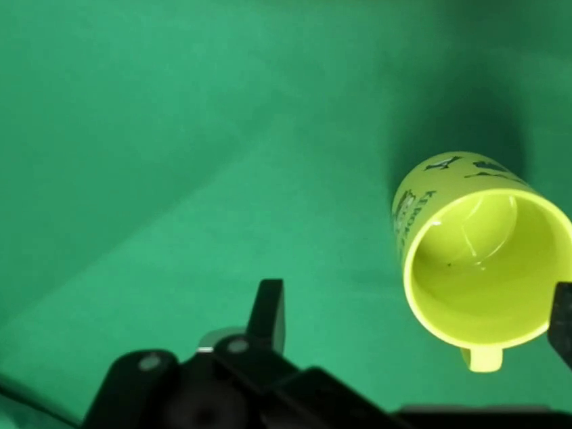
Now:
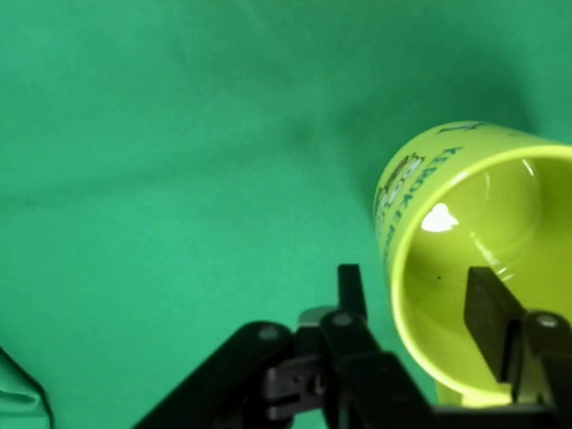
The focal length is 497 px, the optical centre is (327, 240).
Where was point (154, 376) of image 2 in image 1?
[40, 134]
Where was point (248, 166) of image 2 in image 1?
out of view
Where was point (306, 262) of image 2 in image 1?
[178, 50]
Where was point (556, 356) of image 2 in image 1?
on the gripper
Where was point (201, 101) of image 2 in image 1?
out of view
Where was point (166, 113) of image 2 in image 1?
out of view
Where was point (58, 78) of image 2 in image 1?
out of view
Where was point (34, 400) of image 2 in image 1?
out of view
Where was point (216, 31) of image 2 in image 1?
out of view
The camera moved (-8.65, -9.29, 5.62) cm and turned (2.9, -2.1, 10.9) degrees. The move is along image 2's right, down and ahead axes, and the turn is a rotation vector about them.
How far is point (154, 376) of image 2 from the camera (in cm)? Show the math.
Same point in image 1: (40, 134)
Lens distortion: small
With the camera's turn undone = (40, 134) rotated by (-2.9, 2.1, -10.9) degrees = (54, 215)
Parallax in y = 215 - 376 = -161 px
Pixels from centre = 215 - 240 = -25 px
Depth = (focal length · move down - pixels from centre · move ahead) / parallax = (497 · (-9.29) - (-25) · 5.62) / (-161) = (-4617.13 - (-140.5)) / (-161) = -4476.63 / (-161) = 27.8 cm
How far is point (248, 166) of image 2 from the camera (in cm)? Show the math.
Same point in image 1: out of view, so can't triangulate
Depth ≈ 23.7 cm
